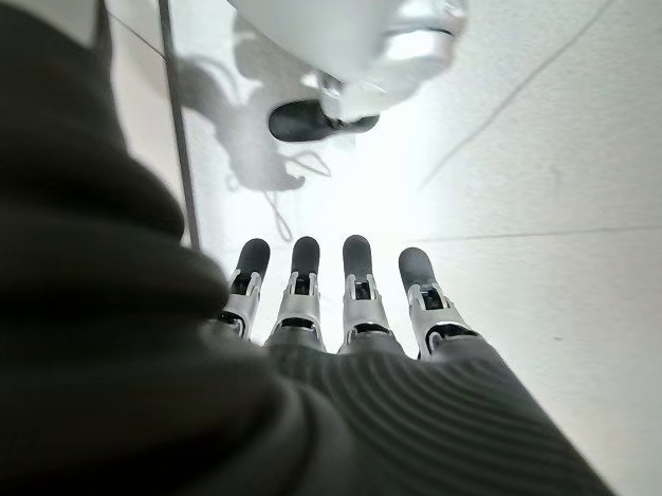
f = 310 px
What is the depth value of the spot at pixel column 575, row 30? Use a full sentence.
The spot at pixel column 575, row 30 sits 53.0 centimeters from the camera.

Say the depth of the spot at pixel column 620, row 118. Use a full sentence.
By my estimate, the spot at pixel column 620, row 118 is 54.7 centimeters from the camera.

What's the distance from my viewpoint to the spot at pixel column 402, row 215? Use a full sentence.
The distance between the camera and the spot at pixel column 402, row 215 comes out to 54.9 centimeters.

